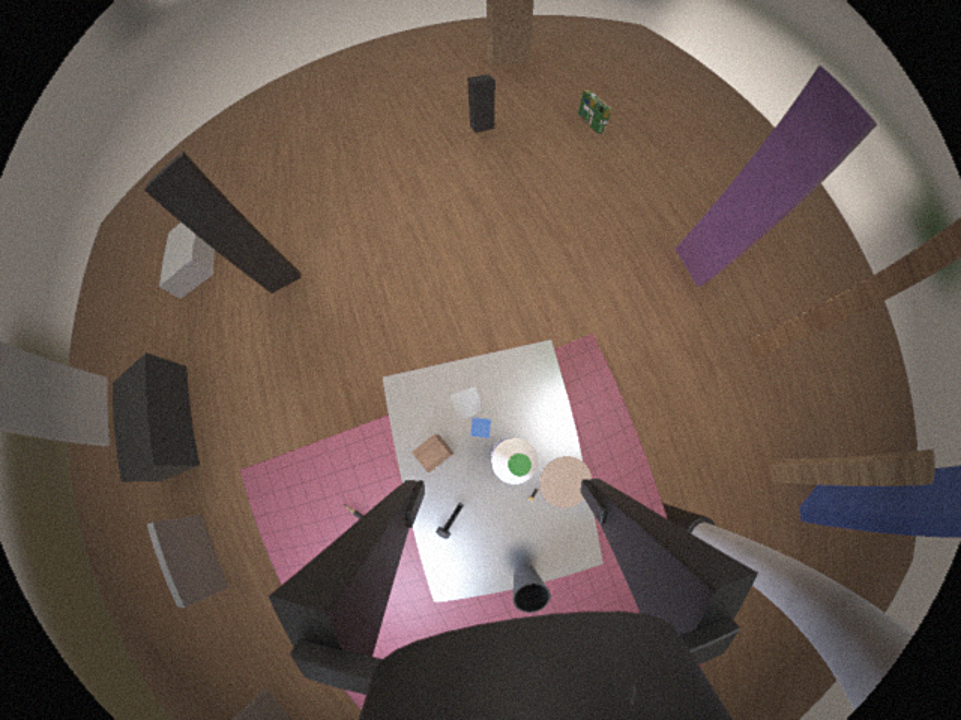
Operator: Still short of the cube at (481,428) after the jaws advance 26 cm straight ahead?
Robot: Yes.
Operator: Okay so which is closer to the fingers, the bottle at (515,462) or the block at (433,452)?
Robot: bottle
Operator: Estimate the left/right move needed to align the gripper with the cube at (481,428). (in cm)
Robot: 1.3 to the left
